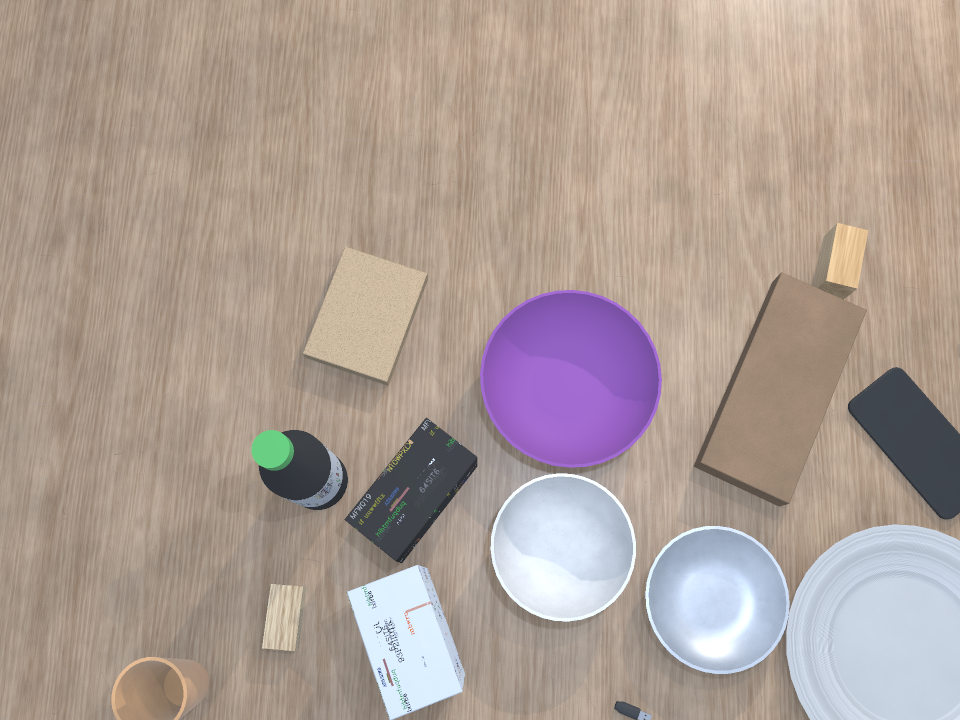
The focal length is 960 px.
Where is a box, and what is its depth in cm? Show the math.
Pixel: (366, 315)
Edge pixels: (345, 370), (386, 260)
Span in pixels = √((386 − 345)² + (370 − 260)²) = 117 px
Physical span ≈ 12.4 cm
Depth = focal length × physical span ÷ span in pixels = 960 × 12.4 ÷ 117 = 101.7 cm
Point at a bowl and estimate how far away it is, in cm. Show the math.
Pixel: (717, 599)
Edge pixels: (664, 547), (770, 652)
Span in pixels = √((770 − 664)² + (652 − 547)²) = 149 px
Physical span ≈ 13.8 cm
Depth = focal length × physical span ÷ span in pixels = 960 × 13.8 ÷ 149 = 88.9 cm
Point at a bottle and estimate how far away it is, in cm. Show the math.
Pixel: (300, 468)
Edge pixels: (285, 497), (313, 436)
Span in pixels = √((313 − 285)² + (497 − 436)²) = 67 px
Physical span ≈ 5.7 cm
Depth = focal length × physical span ÷ span in pixels = 960 × 5.7 ÷ 67 = 81.7 cm
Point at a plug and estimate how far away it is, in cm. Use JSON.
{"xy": [631, 711], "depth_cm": 91.6}
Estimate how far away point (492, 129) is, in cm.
106.5
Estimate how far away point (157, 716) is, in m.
0.873
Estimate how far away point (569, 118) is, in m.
1.068
